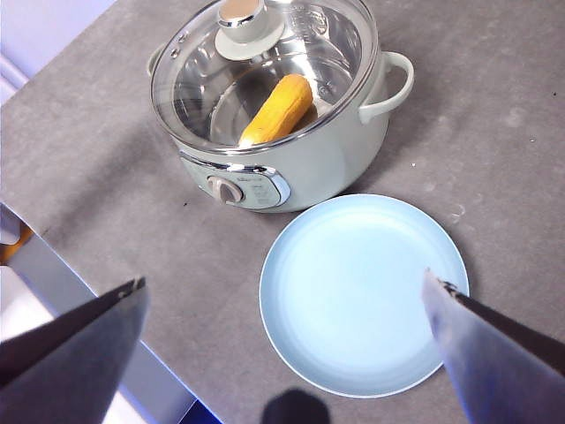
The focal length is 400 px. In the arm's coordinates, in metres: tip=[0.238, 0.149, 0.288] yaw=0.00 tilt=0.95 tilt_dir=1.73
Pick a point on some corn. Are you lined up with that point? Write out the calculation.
Corn: at (276, 109)
Going straight down, the gripper lands at: (352, 398)
Error right in the picture ≈ -0.053 m
Error up in the picture ≈ 0.278 m
Picture right, in the arm's axes = (cos(yaw), sin(yaw)) = (cos(0.00), sin(0.00)) = (1.000, 0.000)
Picture up, in the arm's axes = (-sin(yaw), cos(yaw)) = (0.000, 1.000)
Move = error right × picture right + error up × picture up = -0.053 × (1.000, 0.000) + 0.278 × (0.000, 1.000) = (-0.053, 0.278) m
Target = tip + move = (0.238, 0.149) + (-0.053, 0.278) = (0.185, 0.427) m
Length of the move = √((-0.053)² + 0.278²) = 0.283 m
Lined up (within 0.02 m)? 0.283 ≥ 0.02, so no
